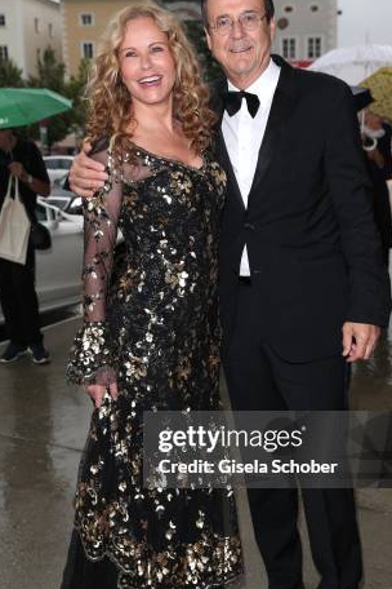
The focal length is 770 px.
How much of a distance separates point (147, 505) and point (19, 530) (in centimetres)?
130

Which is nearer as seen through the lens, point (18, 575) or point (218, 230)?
point (218, 230)

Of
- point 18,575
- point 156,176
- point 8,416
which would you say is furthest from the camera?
point 8,416

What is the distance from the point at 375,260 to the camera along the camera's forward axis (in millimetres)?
2393

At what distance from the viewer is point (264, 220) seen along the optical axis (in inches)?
96.5

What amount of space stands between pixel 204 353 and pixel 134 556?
2.21 feet

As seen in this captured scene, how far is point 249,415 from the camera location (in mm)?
2666

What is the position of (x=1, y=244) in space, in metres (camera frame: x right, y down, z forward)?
(-1.46, -0.37, 5.82)

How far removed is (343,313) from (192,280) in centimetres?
52

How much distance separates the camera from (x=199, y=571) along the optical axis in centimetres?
242

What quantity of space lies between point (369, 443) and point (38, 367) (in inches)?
112

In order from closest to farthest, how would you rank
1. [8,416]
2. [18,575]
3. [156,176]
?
1. [156,176]
2. [18,575]
3. [8,416]

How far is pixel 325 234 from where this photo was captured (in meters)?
2.47

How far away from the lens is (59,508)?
3.65 m

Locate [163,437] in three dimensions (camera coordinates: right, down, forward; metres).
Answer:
(-0.10, 0.45, 2.40)

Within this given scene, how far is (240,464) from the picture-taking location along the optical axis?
11.0 feet

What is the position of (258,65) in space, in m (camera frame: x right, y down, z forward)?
(0.20, -0.74, 2.50)

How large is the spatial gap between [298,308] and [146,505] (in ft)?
2.59

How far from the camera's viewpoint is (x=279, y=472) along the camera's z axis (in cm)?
274

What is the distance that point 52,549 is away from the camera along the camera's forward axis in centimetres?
325

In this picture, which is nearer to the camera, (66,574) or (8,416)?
(66,574)

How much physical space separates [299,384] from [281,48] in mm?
75222
